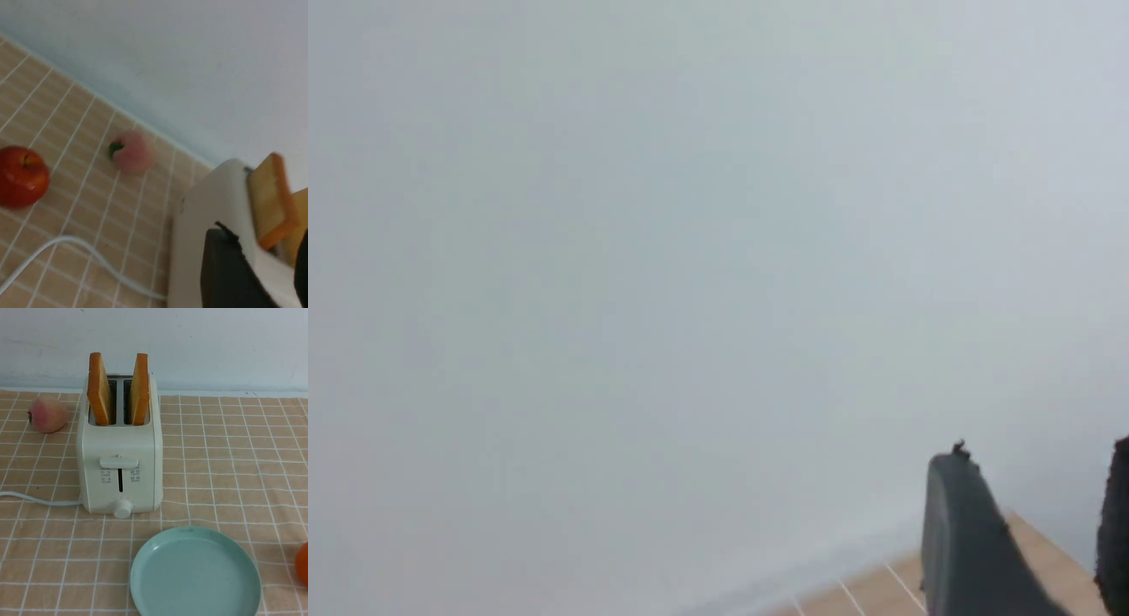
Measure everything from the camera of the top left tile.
What's the depth of the bread machine at (208, 205) in this frame?
Answer:
Approximately 523 millimeters
What's the depth of the toasted bread at (268, 199) in this frame?
Answer:
Approximately 460 millimeters
What's the depth of the surface at (14, 263) in this frame?
Answer:
Approximately 443 millimeters
What's the depth of the surface at (110, 96) in this frame?
Answer:
Approximately 759 millimeters
What's the depth of the surface at (247, 73) in this frame?
Answer:
Approximately 691 millimeters
What's the depth of the surface at (73, 161) in this frame?
Answer:
Approximately 613 millimeters
